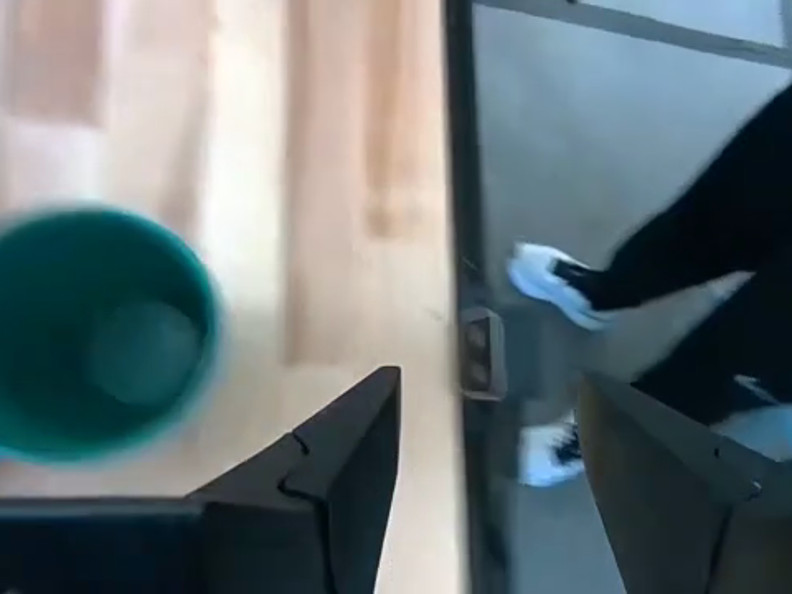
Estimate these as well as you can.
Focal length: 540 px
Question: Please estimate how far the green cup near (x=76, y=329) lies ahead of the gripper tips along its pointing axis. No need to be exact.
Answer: Around 0.11 m forward.

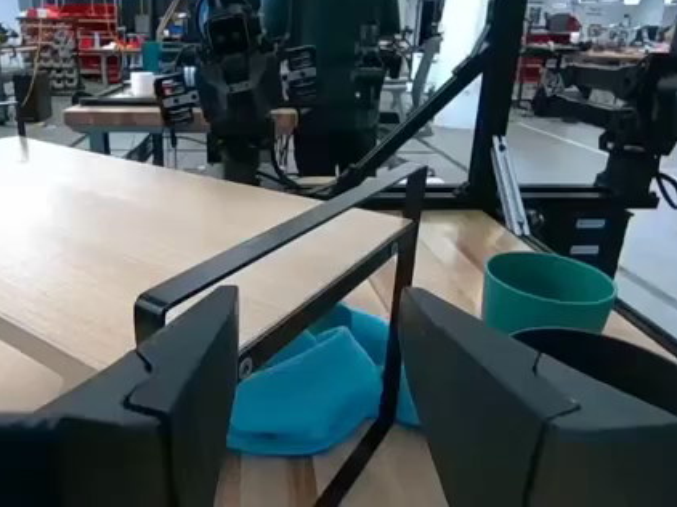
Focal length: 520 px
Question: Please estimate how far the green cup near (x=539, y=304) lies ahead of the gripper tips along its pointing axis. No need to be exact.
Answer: Around 0.17 m forward.

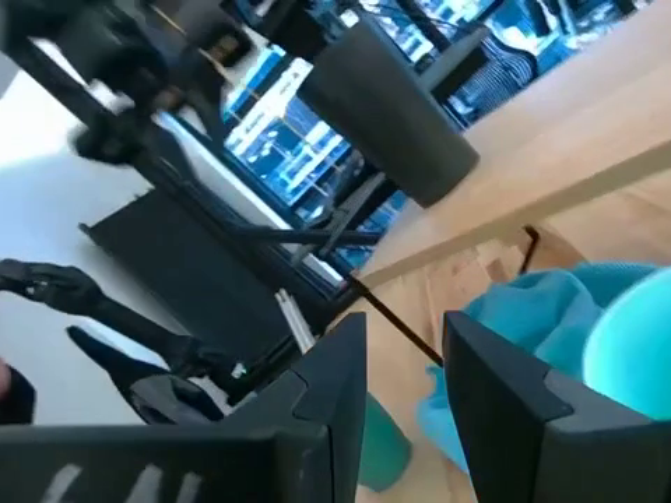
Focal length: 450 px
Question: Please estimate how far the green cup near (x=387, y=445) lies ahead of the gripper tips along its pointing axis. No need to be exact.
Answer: Around 0.21 m forward.

